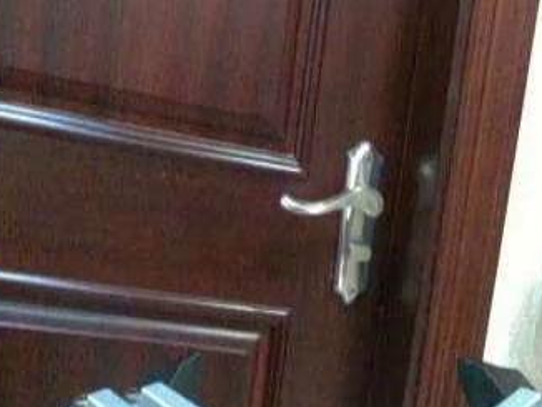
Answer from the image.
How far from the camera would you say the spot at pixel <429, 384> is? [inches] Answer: 21.9 in.
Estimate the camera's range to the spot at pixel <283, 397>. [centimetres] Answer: I'd estimate 64.7 cm.
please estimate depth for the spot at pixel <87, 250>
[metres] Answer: About 0.601 m.
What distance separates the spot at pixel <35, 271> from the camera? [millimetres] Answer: Its depth is about 597 mm.
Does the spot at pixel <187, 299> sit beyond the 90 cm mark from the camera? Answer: No.
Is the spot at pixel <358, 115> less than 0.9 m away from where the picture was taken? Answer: Yes.
